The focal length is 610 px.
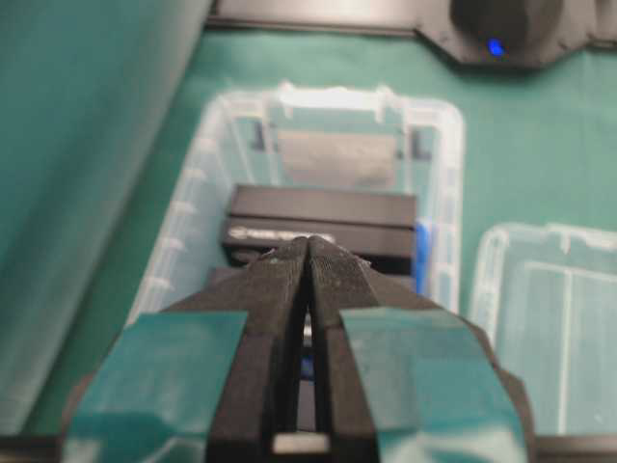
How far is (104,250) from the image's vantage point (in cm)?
60.1

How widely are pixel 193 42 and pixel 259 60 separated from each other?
0.284 ft

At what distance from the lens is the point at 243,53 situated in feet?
2.505

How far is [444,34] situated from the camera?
2.348 feet

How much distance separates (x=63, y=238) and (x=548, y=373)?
0.425 meters

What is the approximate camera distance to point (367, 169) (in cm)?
49.6

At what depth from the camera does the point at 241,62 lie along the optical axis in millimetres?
755

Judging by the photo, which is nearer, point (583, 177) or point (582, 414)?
point (582, 414)

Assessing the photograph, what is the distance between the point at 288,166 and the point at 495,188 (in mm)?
222

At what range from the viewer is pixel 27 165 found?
0.505 metres

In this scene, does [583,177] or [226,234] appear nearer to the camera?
[226,234]

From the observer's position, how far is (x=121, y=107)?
623mm

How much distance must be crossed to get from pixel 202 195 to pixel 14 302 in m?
0.197

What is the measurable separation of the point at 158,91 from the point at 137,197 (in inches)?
5.19

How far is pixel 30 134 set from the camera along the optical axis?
504 millimetres

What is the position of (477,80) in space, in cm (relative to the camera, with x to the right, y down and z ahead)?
(20.4, -16.7, 69.5)

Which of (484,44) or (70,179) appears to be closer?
(70,179)

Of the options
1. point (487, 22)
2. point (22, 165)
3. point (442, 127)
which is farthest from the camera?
point (487, 22)

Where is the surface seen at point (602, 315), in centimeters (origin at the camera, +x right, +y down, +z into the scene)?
(25.3, 7.4, 50.8)

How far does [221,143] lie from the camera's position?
46.5 centimetres

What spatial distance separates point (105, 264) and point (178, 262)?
0.710ft

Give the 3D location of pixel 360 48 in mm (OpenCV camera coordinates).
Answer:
(76, -218, 748)

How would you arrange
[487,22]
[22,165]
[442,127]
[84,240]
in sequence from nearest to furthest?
[442,127], [22,165], [84,240], [487,22]
